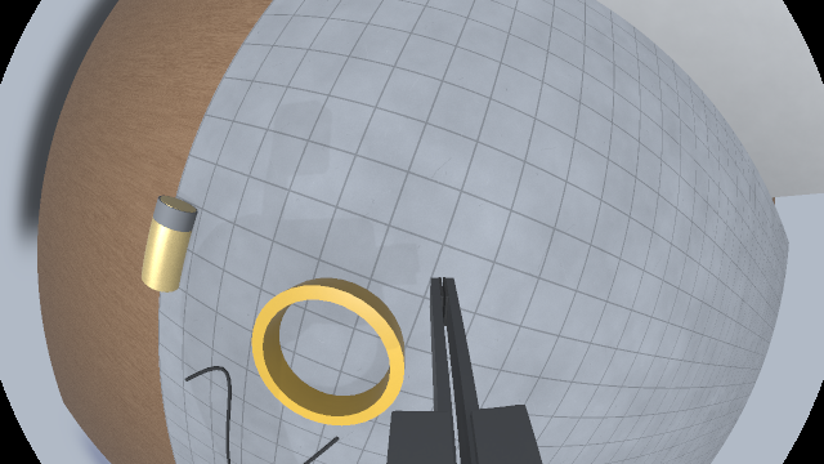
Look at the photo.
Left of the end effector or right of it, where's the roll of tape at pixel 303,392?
left
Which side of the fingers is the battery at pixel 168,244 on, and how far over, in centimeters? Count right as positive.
-17.3
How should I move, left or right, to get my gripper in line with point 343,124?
left
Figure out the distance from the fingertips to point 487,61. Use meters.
0.156
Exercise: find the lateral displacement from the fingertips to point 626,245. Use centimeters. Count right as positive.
14.8
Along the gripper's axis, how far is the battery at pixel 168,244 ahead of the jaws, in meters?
0.008
